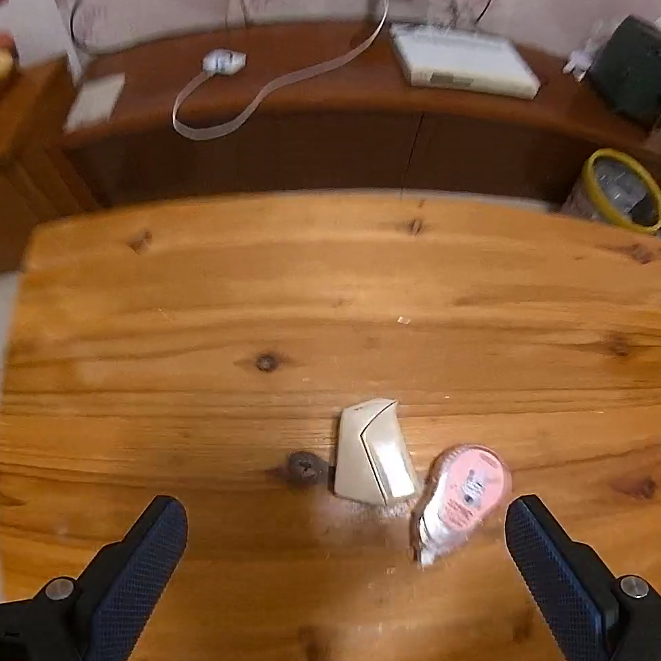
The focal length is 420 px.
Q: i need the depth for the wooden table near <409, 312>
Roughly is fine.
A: about 27 cm
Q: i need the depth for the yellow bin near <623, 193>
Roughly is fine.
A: about 83 cm
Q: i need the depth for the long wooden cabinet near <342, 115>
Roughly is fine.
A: about 75 cm
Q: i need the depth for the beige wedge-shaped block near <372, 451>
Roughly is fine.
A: about 22 cm
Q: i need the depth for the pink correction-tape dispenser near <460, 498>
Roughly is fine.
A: about 22 cm
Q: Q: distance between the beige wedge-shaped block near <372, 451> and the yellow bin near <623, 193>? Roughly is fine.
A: about 109 cm
